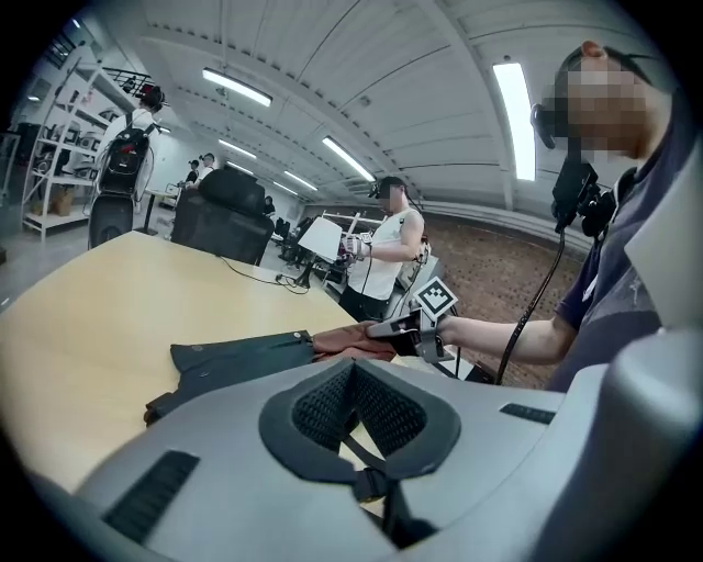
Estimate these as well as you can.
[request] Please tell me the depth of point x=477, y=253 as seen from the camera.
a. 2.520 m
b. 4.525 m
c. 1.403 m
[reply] a. 2.520 m
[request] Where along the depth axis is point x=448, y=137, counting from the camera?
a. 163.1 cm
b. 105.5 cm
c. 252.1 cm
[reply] a. 163.1 cm
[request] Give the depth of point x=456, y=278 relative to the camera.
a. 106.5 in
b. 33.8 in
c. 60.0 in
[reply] a. 106.5 in
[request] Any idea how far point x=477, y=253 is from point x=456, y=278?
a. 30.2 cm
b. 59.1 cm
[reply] b. 59.1 cm
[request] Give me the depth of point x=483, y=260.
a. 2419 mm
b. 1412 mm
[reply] a. 2419 mm
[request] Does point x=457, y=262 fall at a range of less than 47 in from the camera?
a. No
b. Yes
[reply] a. No
